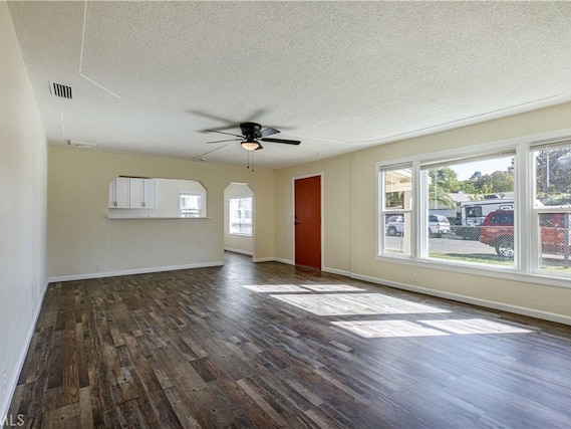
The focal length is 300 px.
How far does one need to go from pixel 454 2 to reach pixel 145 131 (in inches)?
154

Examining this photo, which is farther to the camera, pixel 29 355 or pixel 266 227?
pixel 266 227

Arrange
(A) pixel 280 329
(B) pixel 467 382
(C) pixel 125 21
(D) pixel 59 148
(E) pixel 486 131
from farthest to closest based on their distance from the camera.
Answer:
(D) pixel 59 148
(E) pixel 486 131
(A) pixel 280 329
(B) pixel 467 382
(C) pixel 125 21

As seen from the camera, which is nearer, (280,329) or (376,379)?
(376,379)

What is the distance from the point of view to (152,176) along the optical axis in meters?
6.01

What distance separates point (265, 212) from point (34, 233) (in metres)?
5.26

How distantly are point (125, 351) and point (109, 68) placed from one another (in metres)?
2.46

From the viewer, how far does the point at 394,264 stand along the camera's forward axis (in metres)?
5.06

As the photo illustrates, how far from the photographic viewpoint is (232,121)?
12.6 ft

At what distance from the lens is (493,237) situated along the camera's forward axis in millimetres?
4019

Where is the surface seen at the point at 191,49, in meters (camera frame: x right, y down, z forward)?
(-0.72, -1.25, 2.21)

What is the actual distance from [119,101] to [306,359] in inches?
126

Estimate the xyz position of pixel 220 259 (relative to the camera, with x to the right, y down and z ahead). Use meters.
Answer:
(-1.58, 1.09, 7.03)

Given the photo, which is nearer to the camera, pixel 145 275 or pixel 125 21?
pixel 125 21

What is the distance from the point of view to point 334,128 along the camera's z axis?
425 cm

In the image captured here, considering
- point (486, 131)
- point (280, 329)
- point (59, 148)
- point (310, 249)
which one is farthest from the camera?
point (310, 249)

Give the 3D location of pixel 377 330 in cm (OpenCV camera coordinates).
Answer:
(96, 121, 315)

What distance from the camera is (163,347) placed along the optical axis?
2.67m

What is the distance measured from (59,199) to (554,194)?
7.23 metres

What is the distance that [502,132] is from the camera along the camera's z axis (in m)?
3.87

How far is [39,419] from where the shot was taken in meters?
1.70

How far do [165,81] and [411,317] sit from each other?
368 cm

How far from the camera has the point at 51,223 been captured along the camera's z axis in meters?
4.97
